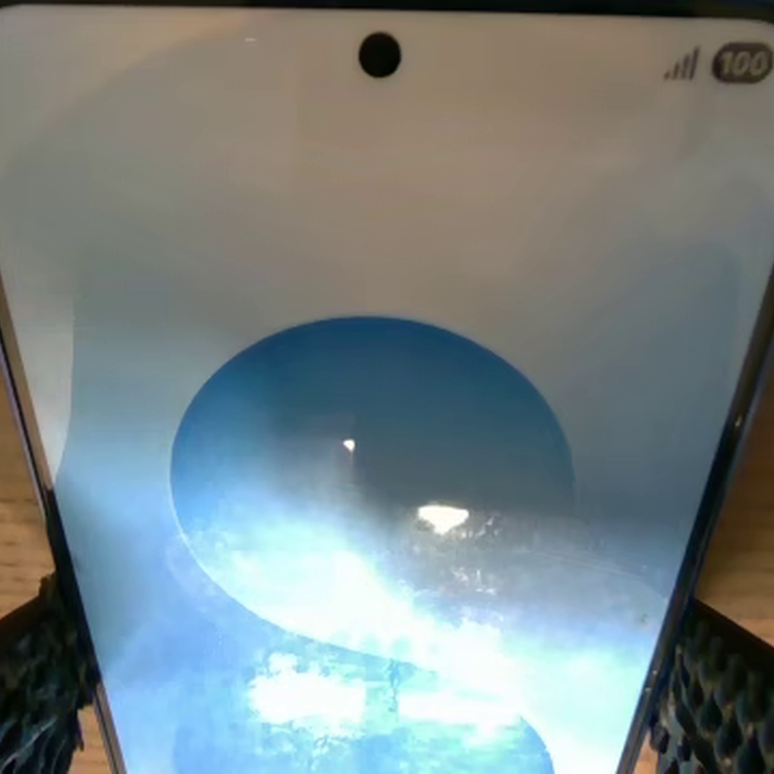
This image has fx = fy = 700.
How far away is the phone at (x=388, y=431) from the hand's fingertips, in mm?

Something like 37mm.

